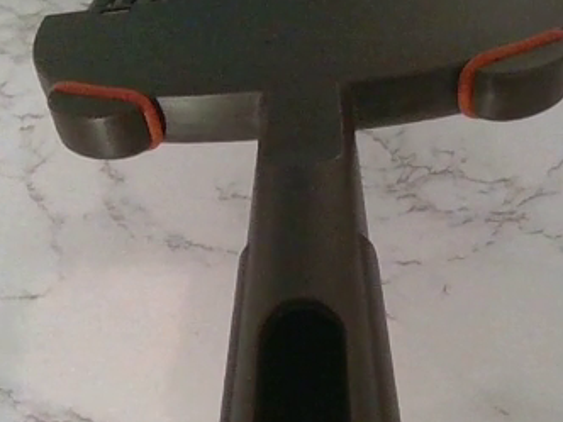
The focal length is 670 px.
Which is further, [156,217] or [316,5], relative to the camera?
[156,217]

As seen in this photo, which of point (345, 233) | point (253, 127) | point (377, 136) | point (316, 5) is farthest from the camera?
point (377, 136)

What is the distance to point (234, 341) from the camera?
94mm

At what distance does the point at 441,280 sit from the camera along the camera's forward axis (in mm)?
239

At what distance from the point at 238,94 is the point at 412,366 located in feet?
0.408

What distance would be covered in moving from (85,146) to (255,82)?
4.2 cm

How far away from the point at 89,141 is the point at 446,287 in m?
0.139

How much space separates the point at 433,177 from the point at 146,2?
0.128 m

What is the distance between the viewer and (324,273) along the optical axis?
97 millimetres

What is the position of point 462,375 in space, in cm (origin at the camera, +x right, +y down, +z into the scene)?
(6.1, 5.6, 22.1)

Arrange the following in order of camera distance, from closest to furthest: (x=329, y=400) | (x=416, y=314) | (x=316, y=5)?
(x=329, y=400)
(x=316, y=5)
(x=416, y=314)

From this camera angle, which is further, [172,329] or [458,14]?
[172,329]

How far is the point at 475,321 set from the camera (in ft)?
0.751

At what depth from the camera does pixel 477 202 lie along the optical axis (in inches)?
9.89

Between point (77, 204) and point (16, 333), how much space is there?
0.059 metres

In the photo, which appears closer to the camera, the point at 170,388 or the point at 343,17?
the point at 343,17

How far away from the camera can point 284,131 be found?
0.432 ft

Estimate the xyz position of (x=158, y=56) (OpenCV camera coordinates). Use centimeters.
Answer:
(-2.9, -3.7, 16.4)

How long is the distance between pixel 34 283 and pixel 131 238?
1.69 inches

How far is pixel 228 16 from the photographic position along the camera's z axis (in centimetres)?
17.6

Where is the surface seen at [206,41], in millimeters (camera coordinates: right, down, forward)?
(-18, -42, 167)

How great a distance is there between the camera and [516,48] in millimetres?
146

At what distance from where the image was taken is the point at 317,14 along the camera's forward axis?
0.170 metres
